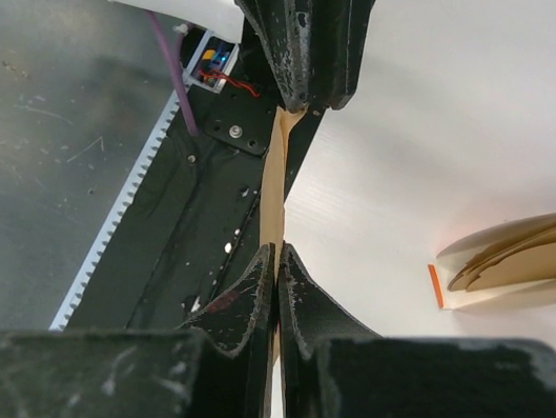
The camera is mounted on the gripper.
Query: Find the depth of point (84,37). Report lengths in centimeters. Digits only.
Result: 45.5
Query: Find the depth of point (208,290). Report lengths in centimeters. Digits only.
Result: 41.0
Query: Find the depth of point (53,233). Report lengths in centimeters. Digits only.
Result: 41.7
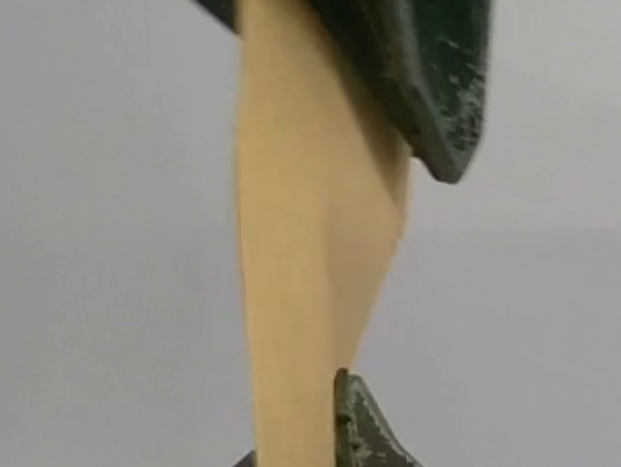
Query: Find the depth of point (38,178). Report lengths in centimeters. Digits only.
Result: 66.5
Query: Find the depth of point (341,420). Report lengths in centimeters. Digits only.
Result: 11.5
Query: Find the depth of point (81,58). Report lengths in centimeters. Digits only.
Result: 64.9
